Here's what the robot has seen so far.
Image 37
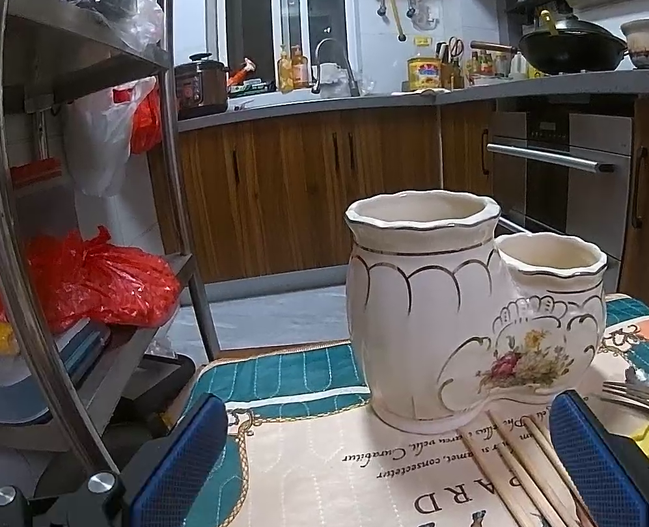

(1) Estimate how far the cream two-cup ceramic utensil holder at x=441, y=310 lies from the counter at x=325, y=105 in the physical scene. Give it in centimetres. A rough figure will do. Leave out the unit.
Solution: 145
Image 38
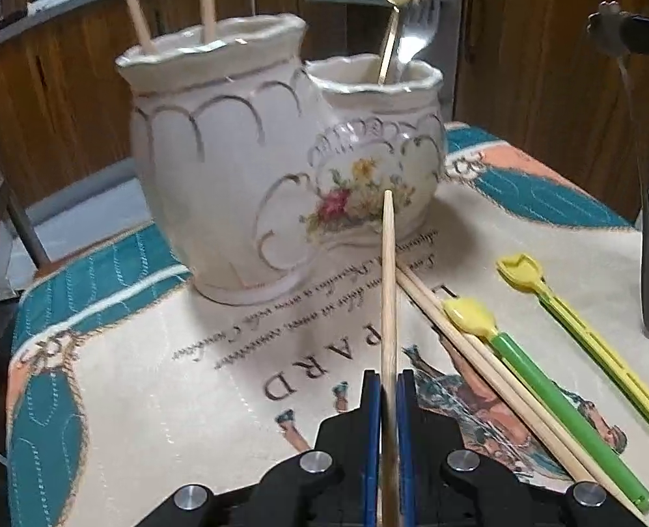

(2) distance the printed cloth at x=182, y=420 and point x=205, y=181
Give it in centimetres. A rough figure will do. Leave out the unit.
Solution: 10
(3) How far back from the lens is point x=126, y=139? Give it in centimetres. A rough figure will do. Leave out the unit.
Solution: 138
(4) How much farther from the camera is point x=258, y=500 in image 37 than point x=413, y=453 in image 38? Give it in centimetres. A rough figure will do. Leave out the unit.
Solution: 11
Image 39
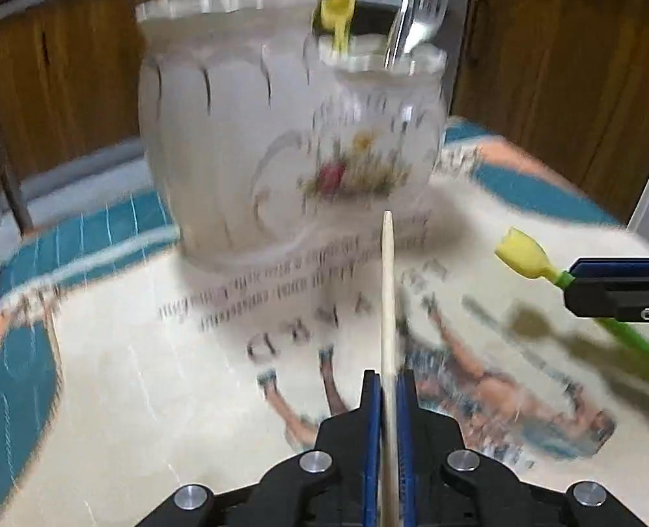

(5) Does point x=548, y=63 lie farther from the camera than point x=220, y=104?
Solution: Yes
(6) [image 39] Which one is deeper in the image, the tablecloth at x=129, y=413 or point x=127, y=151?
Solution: point x=127, y=151
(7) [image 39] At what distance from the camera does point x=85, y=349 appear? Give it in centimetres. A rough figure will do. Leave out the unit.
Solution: 17
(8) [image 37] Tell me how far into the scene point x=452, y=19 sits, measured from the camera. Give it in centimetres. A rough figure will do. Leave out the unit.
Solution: 174
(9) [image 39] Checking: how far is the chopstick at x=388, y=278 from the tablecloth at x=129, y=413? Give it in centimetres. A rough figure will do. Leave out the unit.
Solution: 12
